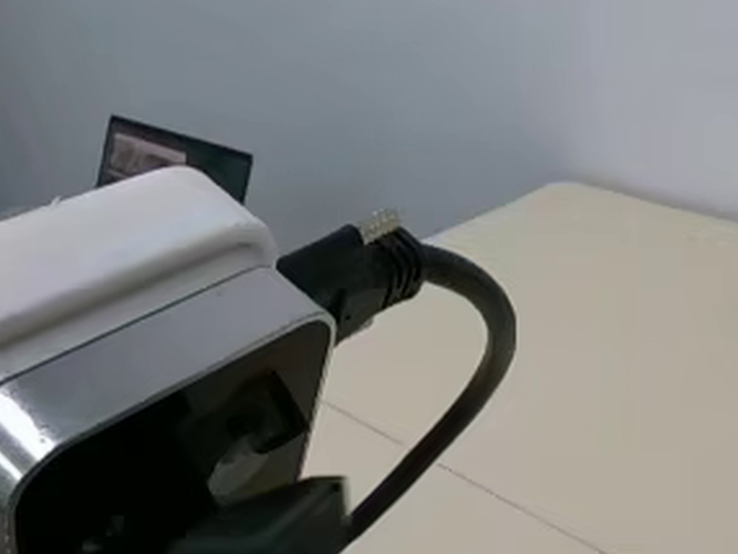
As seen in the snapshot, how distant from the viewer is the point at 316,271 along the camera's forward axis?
0.139 meters

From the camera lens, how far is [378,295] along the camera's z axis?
147mm

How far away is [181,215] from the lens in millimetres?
122

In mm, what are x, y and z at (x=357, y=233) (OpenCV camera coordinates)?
(-1, -6, 148)

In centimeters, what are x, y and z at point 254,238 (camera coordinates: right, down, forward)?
(-1.3, -0.4, 12.3)

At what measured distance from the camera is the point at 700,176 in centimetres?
81.8

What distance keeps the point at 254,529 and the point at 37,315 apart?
0.124ft

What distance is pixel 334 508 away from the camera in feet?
0.317

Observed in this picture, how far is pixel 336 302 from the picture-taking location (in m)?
0.140

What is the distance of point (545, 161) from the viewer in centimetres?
93.6

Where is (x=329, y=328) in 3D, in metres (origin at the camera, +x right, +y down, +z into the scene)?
(-0.004, 0.006, 0.123)

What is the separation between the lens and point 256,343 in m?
0.115

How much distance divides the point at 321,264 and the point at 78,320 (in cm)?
3.8

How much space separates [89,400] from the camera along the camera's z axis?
105 mm
